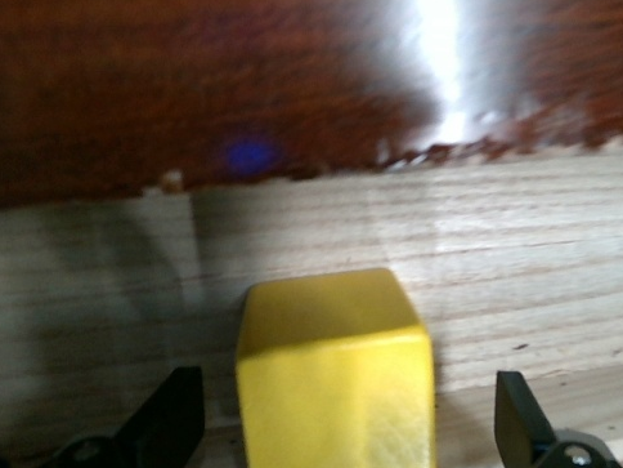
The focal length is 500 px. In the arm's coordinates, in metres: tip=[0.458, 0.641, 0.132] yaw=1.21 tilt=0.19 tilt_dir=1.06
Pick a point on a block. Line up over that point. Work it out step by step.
Block: at (335, 399)
Where the gripper would land: (354, 383)
Gap right in the picture ≈ -0.010 m
Gap up in the picture ≈ 0.014 m (measured parallel to the ground, though from here the point appears below the landing spot)
Picture right, in the arm's axes = (cos(yaw), sin(yaw)) = (cos(1.21), sin(1.21)) = (0.353, 0.936)
Picture up, in the arm's axes = (-sin(yaw), cos(yaw)) = (-0.936, 0.353)
Move = gap right × picture right + gap up × picture up = -0.010 × (0.353, 0.936) + 0.014 × (-0.936, 0.353) = (-0.017, -0.004) m
Target = tip + move = (0.458, 0.641) + (-0.017, -0.004) = (0.441, 0.637) m
Length of the move = √((-0.017)² + (-0.004)²) = 0.017 m
Lined up already (within 0.02 m)? 0.017 < 0.02, so yes
